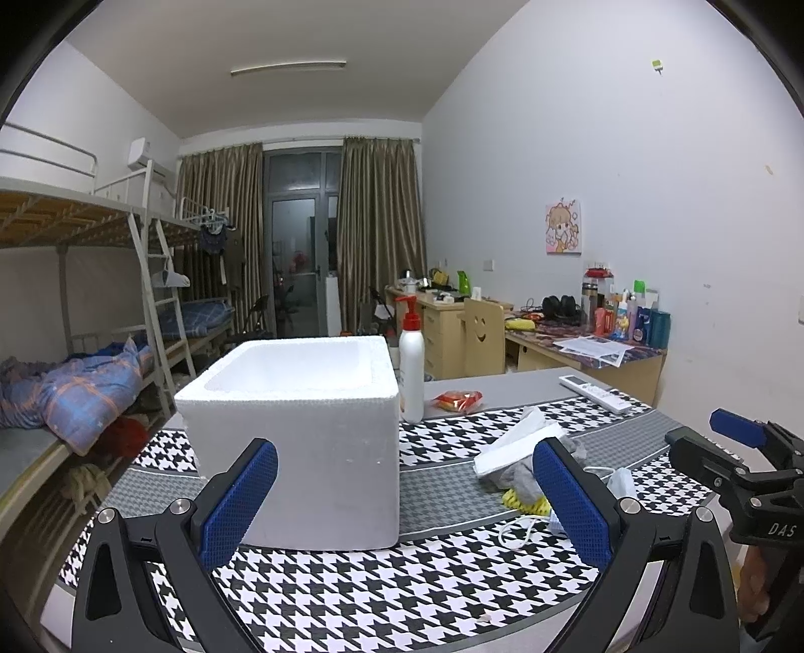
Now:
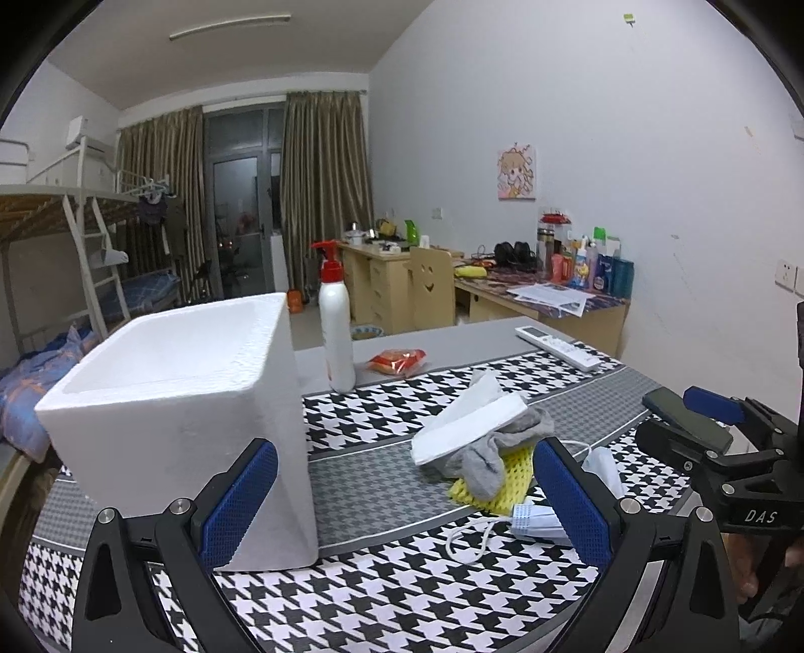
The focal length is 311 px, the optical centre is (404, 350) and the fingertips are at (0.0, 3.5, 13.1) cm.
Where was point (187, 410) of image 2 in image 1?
[340, 410]
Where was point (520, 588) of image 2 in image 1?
[554, 570]
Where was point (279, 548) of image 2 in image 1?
[364, 534]
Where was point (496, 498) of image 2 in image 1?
[538, 502]
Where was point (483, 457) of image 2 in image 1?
[531, 470]
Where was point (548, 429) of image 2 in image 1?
[581, 456]
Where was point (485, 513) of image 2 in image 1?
[528, 515]
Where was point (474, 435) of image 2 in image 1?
[524, 454]
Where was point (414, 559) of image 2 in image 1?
[473, 545]
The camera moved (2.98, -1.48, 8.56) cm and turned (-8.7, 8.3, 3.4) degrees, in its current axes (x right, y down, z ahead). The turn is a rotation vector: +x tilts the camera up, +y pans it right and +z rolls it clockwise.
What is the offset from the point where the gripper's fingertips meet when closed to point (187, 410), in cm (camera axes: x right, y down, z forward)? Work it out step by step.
Match in image 1: (340, 410)
Lens distortion: too large to triangulate
Estimated depth: about 11.2 cm
Right of the camera: about -9.7 cm
Down from the camera: about 2.7 cm
From the fingertips = (right, down, depth) - fingertips = (-9.7, 2.7, 11.2) - (0.0, 3.5, 13.1) = (-9.7, -0.8, -1.9) cm
Would closing now pinch that exact spot? no
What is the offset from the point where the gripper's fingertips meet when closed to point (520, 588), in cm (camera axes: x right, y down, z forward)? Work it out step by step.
Match in image 1: (554, 570)
Lens distortion: large, but it mostly cancels out here
Corrected for the turn = (554, 570) rotated by (8.7, -8.3, -3.4) degrees = (502, 489)
Parallax in y = 489 - 588 = -99 px
Pixels from centre = 489 - 350 = 139 px
Depth = (focal length * move down - pixels from centre * move ahead) / parallax = (311 * (-1.48) - 139 * 8.56) / (-99) = (-460.28 - 1189.84) / (-99) = -1650.12 / (-99) = 16.7 cm
Right of the camera: about 8.7 cm
Down from the camera: about 17.7 cm
From the fingertips = (right, down, depth) - fingertips = (8.7, 17.7, 16.7) - (0.0, 3.5, 13.1) = (8.7, 14.2, 3.6) cm
Would closing now pinch that exact spot? no
